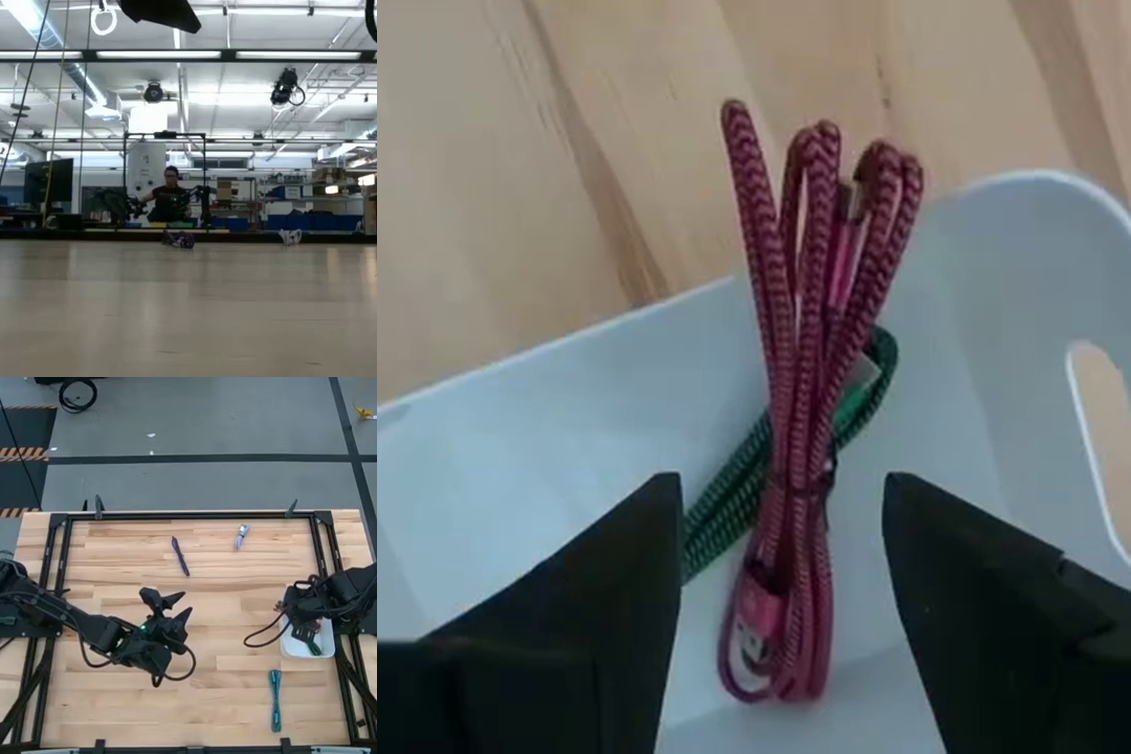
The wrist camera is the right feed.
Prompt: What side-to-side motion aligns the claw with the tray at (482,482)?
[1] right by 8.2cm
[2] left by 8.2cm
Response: 2

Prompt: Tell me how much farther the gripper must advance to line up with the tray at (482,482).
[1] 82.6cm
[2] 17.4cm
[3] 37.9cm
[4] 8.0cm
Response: 4

